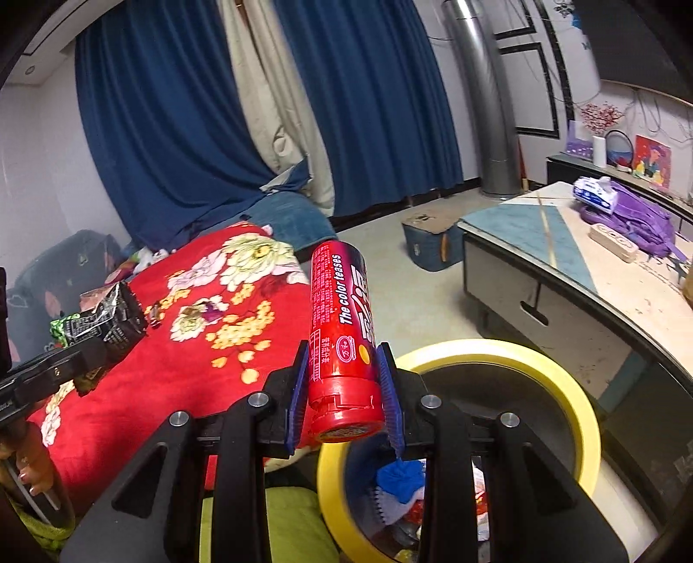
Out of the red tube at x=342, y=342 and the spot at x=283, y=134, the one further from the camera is the spot at x=283, y=134.
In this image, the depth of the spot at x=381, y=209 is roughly 7 ft.
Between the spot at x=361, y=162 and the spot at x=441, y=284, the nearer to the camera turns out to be the spot at x=441, y=284.
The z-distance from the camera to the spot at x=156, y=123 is 4 ft.
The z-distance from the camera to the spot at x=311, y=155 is 5 ft.
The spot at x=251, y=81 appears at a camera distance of 4 ft.
